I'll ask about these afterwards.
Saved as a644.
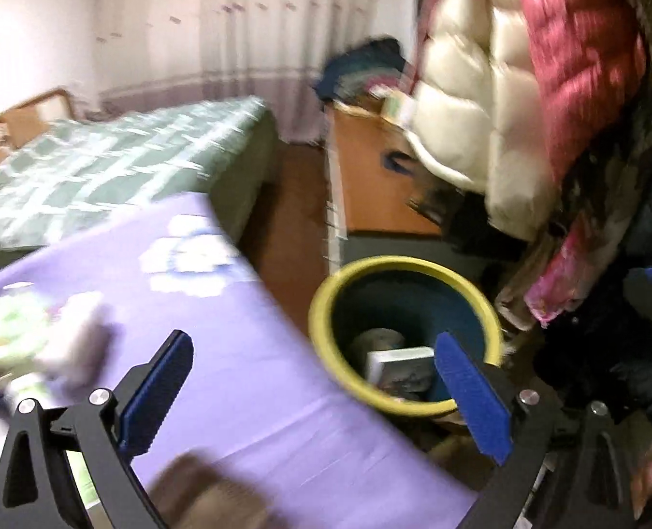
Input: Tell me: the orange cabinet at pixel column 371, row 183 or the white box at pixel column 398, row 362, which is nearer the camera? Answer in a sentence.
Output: Of the white box at pixel column 398, row 362 and the orange cabinet at pixel column 371, row 183, the one nearer the lens is the white box.
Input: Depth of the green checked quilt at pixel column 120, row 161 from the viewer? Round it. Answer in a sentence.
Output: Seen from the camera, the green checked quilt at pixel column 120, row 161 lies at a depth of 0.98 m.
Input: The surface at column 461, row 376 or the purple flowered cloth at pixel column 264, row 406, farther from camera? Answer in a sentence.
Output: Seen from the camera, of the surface at column 461, row 376 and the purple flowered cloth at pixel column 264, row 406 the further one is the purple flowered cloth at pixel column 264, row 406.
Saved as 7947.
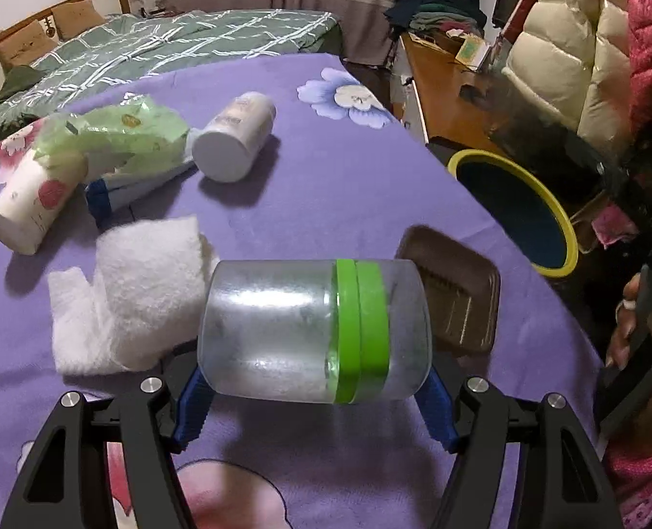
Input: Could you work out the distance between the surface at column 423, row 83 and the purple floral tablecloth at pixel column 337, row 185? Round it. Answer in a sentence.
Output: Taking depth into account, the surface at column 423, row 83 and the purple floral tablecloth at pixel column 337, row 185 are 0.93 m apart.
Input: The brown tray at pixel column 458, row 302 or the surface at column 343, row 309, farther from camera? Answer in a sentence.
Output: Checking the brown tray at pixel column 458, row 302 against the surface at column 343, row 309, the farther from the camera turns out to be the brown tray at pixel column 458, row 302.
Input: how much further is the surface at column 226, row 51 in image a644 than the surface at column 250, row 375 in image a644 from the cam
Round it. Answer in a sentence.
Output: The surface at column 226, row 51 in image a644 sits deeper in the scene than the surface at column 250, row 375 in image a644, by 1.93 m.
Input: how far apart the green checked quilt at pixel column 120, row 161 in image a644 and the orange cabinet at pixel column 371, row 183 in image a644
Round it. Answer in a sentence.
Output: Measured point to point, the green checked quilt at pixel column 120, row 161 in image a644 and the orange cabinet at pixel column 371, row 183 in image a644 are 1.03 m apart.
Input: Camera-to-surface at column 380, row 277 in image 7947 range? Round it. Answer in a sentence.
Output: The z-distance from the camera to the surface at column 380, row 277 in image 7947 is 0.09 m.
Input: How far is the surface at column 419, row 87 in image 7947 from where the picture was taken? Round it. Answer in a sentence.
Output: From where the picture was taken, the surface at column 419, row 87 in image 7947 is about 0.85 m away.
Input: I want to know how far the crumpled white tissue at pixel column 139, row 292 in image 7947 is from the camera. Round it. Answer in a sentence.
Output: The distance between the camera and the crumpled white tissue at pixel column 139, row 292 in image 7947 comes out to 0.11 m.
